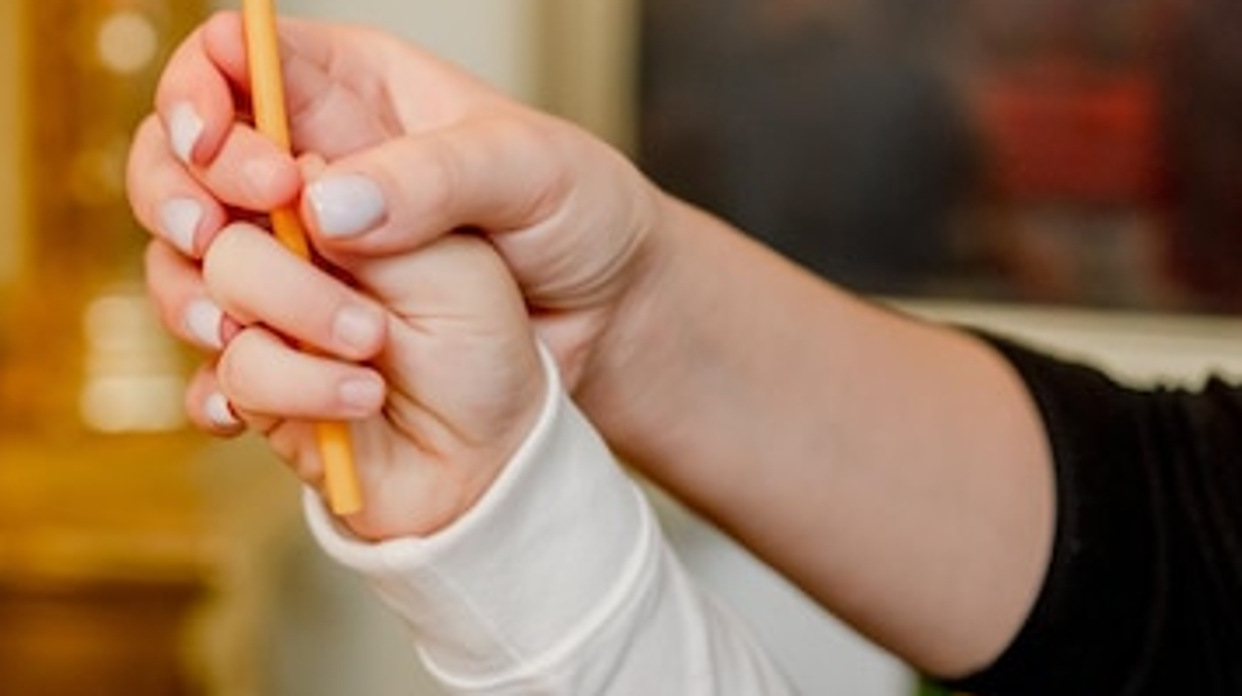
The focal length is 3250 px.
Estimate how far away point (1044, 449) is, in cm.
99.2
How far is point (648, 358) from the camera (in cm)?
93.1
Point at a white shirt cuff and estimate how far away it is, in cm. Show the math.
Pixel: (512, 554)
Endpoints: (400, 613), (638, 487)
Size in the image = sqrt((638 - 400)^2 + (613 - 487)^2) = 269 px
Actual size: about 6.7 cm
Distance = focal length * actual size / size in the image = 3250 * 6.7 / 269 = 80.9 cm
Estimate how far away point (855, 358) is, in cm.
96.7
